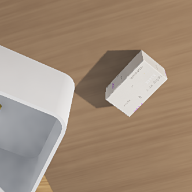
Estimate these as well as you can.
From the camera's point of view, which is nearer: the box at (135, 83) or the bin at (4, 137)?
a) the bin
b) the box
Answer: b) the box
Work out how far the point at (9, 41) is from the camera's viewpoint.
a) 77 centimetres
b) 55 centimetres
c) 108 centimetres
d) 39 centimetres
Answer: d) 39 centimetres
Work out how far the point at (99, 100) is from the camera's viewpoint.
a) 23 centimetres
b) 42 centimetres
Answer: b) 42 centimetres
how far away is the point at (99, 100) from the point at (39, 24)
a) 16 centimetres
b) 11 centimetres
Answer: b) 11 centimetres
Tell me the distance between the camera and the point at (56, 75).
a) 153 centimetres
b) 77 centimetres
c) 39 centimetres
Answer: c) 39 centimetres
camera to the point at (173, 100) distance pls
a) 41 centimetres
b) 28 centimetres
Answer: a) 41 centimetres
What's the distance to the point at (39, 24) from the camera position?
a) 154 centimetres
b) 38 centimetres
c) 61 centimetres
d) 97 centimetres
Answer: b) 38 centimetres
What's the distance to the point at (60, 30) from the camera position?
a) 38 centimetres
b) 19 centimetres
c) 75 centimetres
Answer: a) 38 centimetres
